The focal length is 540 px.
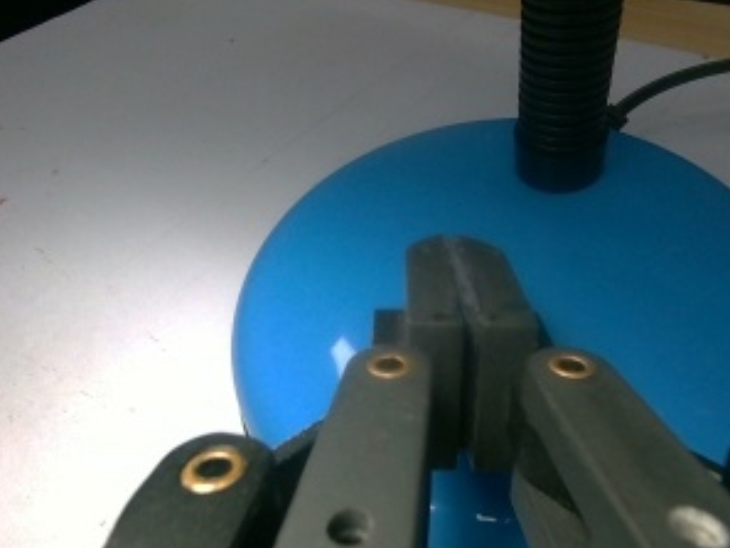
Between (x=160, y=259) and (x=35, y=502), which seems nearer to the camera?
(x=35, y=502)

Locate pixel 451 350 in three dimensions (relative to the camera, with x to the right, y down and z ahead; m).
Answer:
(0.013, 0.011, 0.077)

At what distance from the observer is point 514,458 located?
7.4 centimetres

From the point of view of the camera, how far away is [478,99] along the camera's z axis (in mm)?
229

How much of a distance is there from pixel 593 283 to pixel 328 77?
191mm

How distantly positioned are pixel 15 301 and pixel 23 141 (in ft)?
0.389

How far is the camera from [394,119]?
23.0cm

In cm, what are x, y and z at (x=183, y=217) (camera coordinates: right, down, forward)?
(-6.8, -2.1, 20.8)

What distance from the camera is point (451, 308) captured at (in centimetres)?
8.1

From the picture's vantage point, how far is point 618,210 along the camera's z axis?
133 mm

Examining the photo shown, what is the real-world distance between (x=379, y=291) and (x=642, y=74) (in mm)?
173

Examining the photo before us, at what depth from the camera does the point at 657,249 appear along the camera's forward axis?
4.81 inches

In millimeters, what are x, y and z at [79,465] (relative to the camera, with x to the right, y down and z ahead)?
(-73, 50, 144)

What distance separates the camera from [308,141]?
22.9cm

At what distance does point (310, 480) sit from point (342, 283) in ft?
0.275

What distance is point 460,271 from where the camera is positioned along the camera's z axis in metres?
0.091

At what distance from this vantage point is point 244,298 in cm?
14.1

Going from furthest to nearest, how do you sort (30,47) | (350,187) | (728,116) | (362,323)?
(30,47) → (728,116) → (350,187) → (362,323)

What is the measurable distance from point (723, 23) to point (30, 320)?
13.95 inches

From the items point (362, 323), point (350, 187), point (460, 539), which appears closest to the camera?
point (460, 539)

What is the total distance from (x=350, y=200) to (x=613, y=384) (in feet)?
0.340

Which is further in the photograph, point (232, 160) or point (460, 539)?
point (232, 160)

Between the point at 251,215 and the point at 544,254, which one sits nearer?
the point at 544,254
